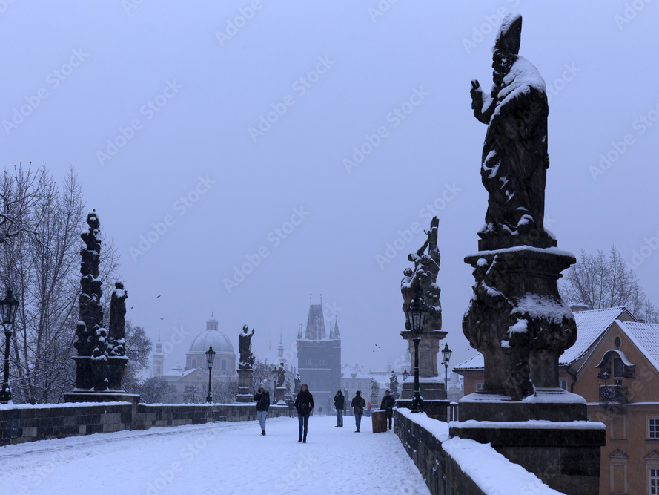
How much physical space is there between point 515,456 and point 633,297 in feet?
163

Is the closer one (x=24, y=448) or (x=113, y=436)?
(x=24, y=448)

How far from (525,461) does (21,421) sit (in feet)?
38.6

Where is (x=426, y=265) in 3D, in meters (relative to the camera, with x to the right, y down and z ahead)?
(2.99, 0.55, 23.43)

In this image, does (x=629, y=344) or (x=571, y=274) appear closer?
(x=629, y=344)

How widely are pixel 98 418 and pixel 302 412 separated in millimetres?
5169

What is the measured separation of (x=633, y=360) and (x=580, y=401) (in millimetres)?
33953

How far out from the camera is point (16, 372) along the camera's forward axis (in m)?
33.7

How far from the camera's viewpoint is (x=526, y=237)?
711 cm

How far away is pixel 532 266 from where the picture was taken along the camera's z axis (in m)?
7.01

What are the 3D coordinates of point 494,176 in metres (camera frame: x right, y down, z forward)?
(1.61, -0.68, 7.40)

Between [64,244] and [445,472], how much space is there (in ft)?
99.5

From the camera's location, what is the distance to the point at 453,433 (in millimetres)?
6884

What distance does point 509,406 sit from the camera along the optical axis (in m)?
6.62

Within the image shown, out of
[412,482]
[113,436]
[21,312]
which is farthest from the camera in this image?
[21,312]

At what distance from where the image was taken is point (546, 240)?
7214mm

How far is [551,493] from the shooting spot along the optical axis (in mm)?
3591

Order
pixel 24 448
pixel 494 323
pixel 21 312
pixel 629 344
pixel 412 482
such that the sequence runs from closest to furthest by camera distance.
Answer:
1. pixel 494 323
2. pixel 412 482
3. pixel 24 448
4. pixel 21 312
5. pixel 629 344

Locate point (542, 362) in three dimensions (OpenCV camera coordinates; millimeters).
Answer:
(1926, 1036, 6867)

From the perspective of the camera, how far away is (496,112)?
7.34 metres

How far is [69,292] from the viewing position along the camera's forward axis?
35328mm

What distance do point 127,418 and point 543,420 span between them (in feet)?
57.4
